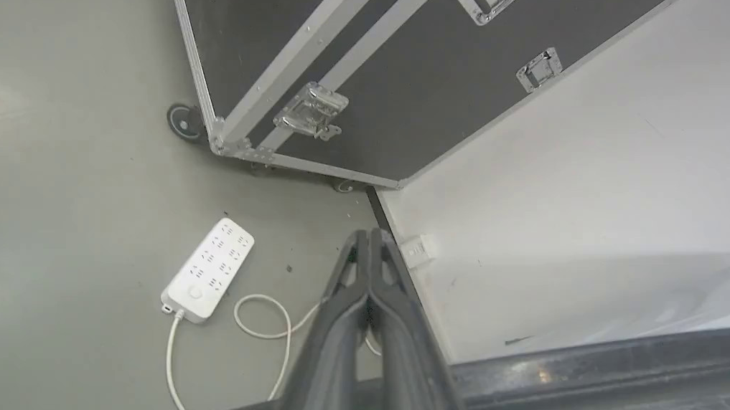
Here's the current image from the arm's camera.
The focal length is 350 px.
How do the surface at [141, 406] and the surface at [291, 324] compare, which is closer to the camera?
The surface at [141, 406]
what is distance of the white power strip seen at [207, 269] to the camera
74.4 cm
What is the depth separation between the surface at [72, 398] and the surface at [281, 332], the farther of the two?
31.3 cm
Would the surface at [81, 89] be farther from the viewpoint than the surface at [59, 262]? Write 1 for yes and 0 for no.
1
